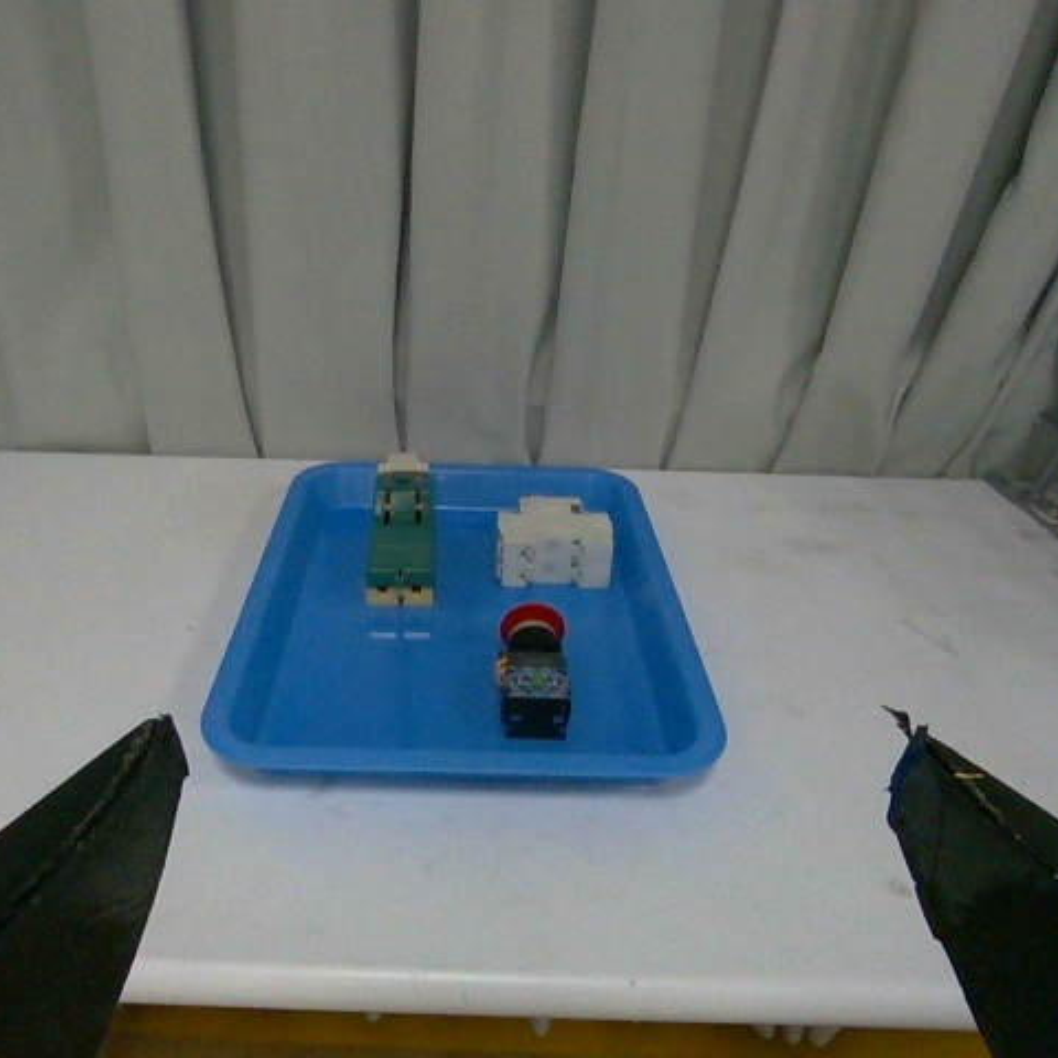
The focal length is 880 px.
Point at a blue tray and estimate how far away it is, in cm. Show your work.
Location: (318, 704)
Endpoints: (240, 614), (690, 631)
Size in the image = √((690 − 240)² + (631 − 614)²) = 450 px
Real size ≈ 26.4 cm
Depth = focal length × real size ÷ size in the image = 880 × 26.4 ÷ 450 = 51.6 cm
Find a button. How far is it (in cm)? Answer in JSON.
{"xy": [534, 671], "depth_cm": 47.4}
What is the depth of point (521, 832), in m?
0.425
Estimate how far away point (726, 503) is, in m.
0.719
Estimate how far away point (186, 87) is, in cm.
58.6
